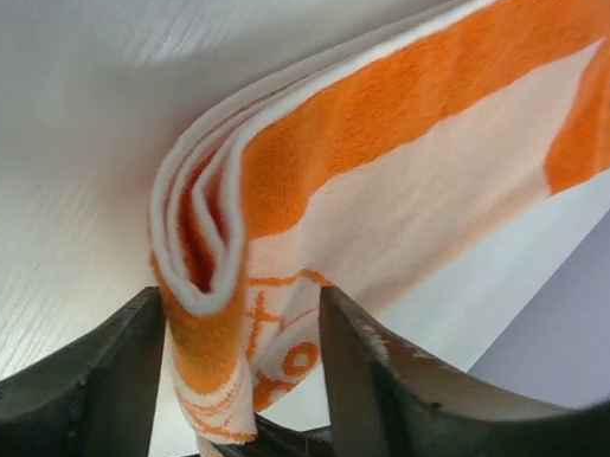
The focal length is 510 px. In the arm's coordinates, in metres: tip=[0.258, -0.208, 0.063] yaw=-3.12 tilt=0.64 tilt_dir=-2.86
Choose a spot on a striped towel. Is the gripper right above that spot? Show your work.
Striped towel: pixel (377, 154)
Spot straight below the gripper: (227, 283)
Error right in the image ~ 0.099 m
Error up in the image ~ -0.008 m (as if seen from straight overhead; perspective puts the point's pixel above the landing spot)
Image right, in the arm's axes = (cos(yaw), sin(yaw)) = (cos(-3.12), sin(-3.12)) = (-1.000, -0.022)
Image up, in the arm's axes = (-sin(yaw), cos(yaw)) = (0.022, -1.000)
Move = error right * image right + error up * image up = 0.099 * (-1.000, -0.022) + (-0.008) * (0.022, -1.000) = (-0.099, 0.006) m
New position = tip + move = (0.258, -0.208) + (-0.099, 0.006) = (0.159, -0.202) m
Distance to move = sqrt((-0.099)**2 + 0.006**2) = 0.099 m
Lined up (within 0.02 m)? 0.099 >= 0.02, so no
